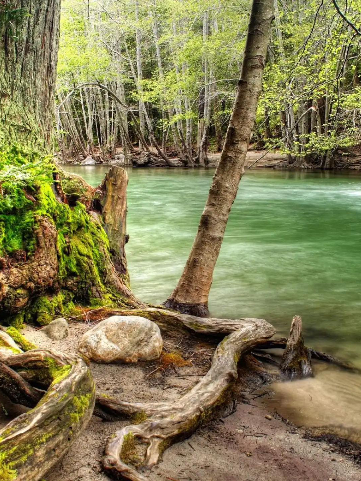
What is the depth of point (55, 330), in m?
3.648
